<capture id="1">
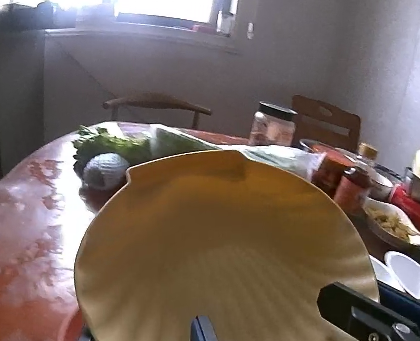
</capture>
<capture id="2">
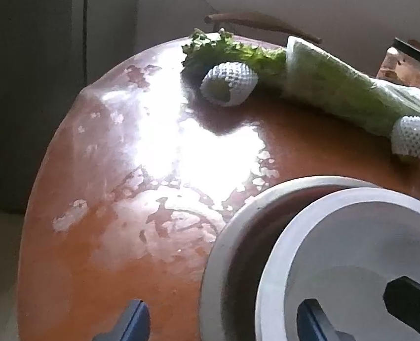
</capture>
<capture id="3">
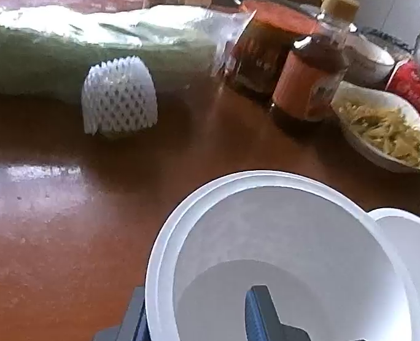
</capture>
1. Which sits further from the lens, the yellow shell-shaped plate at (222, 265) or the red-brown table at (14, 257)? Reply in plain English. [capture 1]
The red-brown table is the more distant one.
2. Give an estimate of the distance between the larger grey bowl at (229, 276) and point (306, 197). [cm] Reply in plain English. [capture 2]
I'd say 5.6 cm.
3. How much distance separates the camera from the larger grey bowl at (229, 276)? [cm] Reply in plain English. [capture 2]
Depth: 10.9 cm.
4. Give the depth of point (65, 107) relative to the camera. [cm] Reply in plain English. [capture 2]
Depth: 78.0 cm.
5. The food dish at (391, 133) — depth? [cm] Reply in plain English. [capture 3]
Close to 41.3 cm.
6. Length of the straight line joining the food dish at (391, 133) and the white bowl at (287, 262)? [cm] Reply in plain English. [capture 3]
Roughly 31.6 cm in a straight line.
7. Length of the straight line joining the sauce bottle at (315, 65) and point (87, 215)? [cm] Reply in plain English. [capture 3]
I'd say 24.9 cm.
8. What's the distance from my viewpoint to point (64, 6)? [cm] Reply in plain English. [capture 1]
Looks like 93.7 cm.
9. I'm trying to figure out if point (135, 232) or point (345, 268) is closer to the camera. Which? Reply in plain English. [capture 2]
Going with point (345, 268).
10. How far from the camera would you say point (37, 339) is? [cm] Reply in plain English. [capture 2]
I'd say 13.0 cm.
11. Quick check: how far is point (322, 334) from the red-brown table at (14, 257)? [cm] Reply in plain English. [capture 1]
~30.4 cm
